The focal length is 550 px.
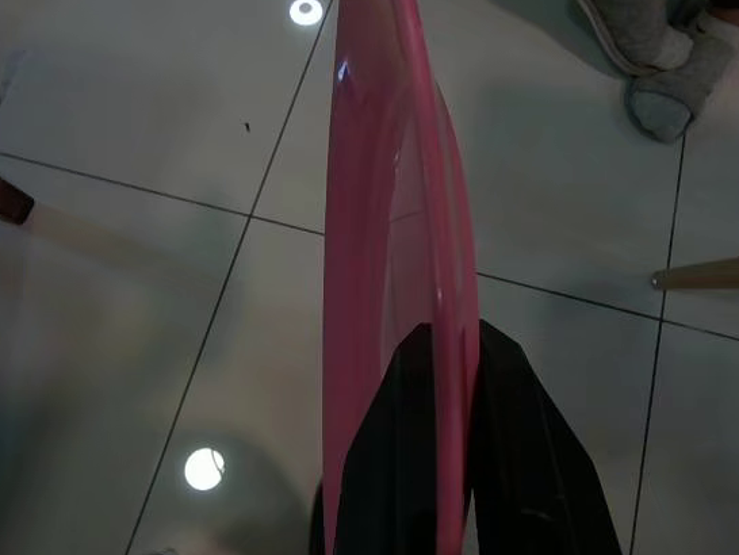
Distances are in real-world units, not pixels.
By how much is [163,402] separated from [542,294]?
0.519 metres

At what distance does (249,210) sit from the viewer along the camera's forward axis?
2.530 ft

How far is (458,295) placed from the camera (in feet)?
0.247

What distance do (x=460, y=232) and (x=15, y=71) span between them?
40.72 inches

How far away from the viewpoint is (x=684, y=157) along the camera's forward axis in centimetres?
77.0

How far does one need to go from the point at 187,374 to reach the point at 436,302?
27.96 inches

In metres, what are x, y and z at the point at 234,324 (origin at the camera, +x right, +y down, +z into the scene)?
(-0.180, 0.063, 0.735)

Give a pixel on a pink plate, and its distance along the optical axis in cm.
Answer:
(391,225), 16.6 cm

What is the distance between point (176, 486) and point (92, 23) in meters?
0.733

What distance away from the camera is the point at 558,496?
2.59 inches

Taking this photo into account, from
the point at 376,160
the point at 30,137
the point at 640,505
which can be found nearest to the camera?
the point at 376,160

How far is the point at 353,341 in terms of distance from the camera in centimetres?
19.6

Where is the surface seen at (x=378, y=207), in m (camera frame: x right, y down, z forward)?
(0.003, -0.022, 0.172)

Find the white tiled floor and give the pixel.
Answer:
[119,305]

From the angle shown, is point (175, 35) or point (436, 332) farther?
point (175, 35)

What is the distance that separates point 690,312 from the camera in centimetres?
70.4

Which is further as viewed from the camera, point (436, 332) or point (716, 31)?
point (716, 31)

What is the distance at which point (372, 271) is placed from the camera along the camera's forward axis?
0.180 metres

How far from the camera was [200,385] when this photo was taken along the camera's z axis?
72.1 centimetres
